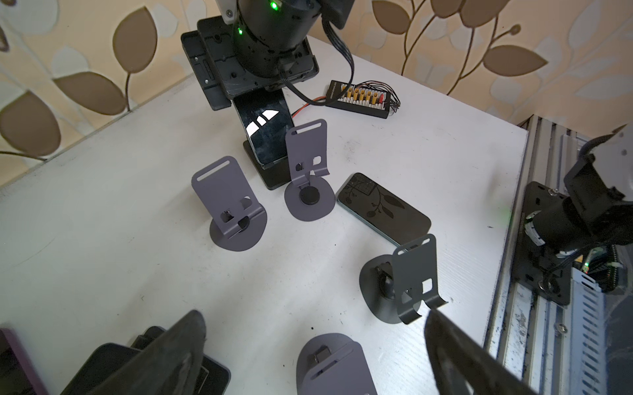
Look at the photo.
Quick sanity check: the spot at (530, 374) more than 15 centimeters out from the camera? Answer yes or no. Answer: Yes.
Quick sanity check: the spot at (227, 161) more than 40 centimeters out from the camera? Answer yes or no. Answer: No.
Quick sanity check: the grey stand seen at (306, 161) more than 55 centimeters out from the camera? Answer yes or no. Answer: No.
